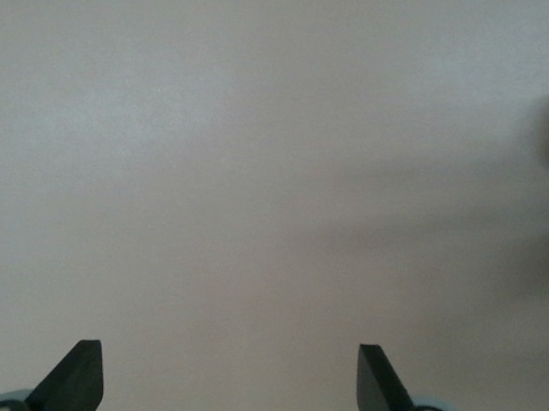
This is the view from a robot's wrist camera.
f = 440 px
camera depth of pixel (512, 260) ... 25.1 inches
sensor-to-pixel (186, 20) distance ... 23.3 inches
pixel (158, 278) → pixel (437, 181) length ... 16.9 inches
